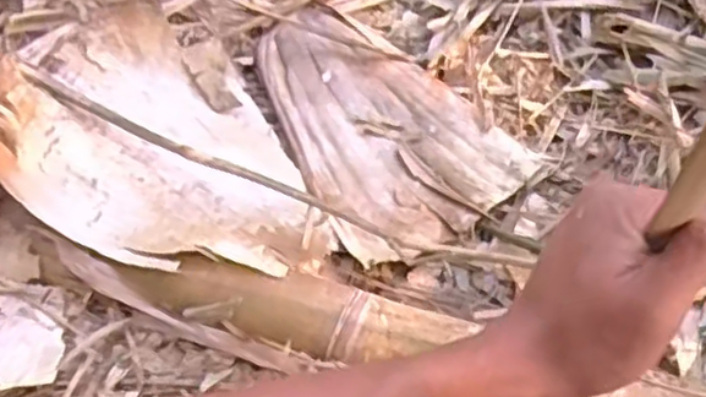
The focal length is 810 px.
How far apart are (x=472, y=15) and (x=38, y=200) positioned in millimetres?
543

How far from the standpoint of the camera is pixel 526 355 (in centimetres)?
32.2

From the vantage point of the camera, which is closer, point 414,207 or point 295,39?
point 414,207

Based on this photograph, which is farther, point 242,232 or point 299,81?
point 299,81

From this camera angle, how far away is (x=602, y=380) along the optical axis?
1.025ft

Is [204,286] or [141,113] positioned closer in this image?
[204,286]

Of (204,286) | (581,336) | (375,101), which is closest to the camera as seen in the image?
(581,336)

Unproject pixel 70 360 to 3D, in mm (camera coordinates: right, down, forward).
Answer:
(-241, 139, 712)

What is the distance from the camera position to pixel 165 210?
0.807 metres

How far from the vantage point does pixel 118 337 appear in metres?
0.730

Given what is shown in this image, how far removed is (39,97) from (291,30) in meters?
0.307

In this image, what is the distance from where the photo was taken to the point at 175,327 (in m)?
0.741

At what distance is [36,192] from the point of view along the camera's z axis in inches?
30.55

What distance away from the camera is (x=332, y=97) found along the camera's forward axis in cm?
95.1

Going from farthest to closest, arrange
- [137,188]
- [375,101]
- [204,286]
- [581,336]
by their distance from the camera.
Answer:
1. [375,101]
2. [137,188]
3. [204,286]
4. [581,336]

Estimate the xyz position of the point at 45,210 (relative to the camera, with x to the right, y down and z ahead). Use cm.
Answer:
(-28.1, 1.1, 76.9)

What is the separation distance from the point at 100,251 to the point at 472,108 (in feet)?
1.436

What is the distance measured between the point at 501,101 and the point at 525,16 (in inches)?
5.42

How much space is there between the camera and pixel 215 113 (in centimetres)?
90.4

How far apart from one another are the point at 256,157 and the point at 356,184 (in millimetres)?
111

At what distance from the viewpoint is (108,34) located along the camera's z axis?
35.79 inches

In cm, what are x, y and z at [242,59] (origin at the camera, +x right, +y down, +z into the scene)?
(-13.0, -16.5, 98.0)

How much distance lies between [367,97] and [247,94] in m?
0.138
